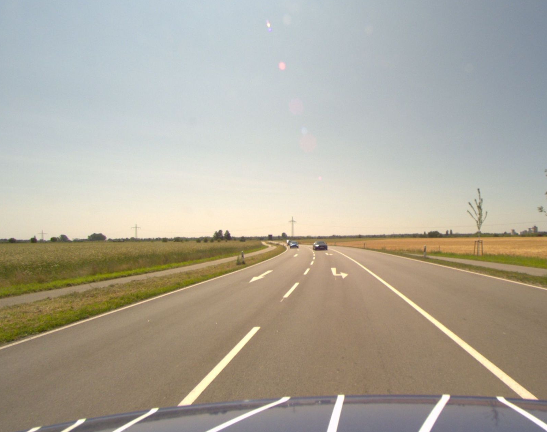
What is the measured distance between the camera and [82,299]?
12.0 m

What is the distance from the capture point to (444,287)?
29.7 ft

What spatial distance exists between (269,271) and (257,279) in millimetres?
3753

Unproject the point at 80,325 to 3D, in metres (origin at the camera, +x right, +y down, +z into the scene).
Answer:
(-4.11, 2.48, 7.86)

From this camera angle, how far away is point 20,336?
7107 millimetres

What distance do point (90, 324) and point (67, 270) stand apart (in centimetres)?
1330

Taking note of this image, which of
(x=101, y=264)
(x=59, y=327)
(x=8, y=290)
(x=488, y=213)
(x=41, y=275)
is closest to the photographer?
(x=59, y=327)

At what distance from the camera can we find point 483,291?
26.2 ft

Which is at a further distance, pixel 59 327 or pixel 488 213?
pixel 488 213

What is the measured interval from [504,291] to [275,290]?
7315mm

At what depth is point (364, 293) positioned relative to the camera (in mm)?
9057

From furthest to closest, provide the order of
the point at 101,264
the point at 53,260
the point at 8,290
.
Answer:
1. the point at 101,264
2. the point at 53,260
3. the point at 8,290

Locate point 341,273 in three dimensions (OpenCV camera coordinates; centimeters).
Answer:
(346, 284, 1497)

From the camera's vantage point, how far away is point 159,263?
87.0 ft

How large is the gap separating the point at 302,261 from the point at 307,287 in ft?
43.3

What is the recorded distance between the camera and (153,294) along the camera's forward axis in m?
11.4

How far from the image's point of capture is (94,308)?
9625 millimetres

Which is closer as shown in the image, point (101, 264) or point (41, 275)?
point (41, 275)

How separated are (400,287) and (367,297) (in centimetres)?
197

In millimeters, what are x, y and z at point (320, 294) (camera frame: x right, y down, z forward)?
(1524, 2449, 9452)

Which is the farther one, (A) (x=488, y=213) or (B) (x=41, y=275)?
(A) (x=488, y=213)

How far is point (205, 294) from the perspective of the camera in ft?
35.7

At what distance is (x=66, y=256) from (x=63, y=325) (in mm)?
17268
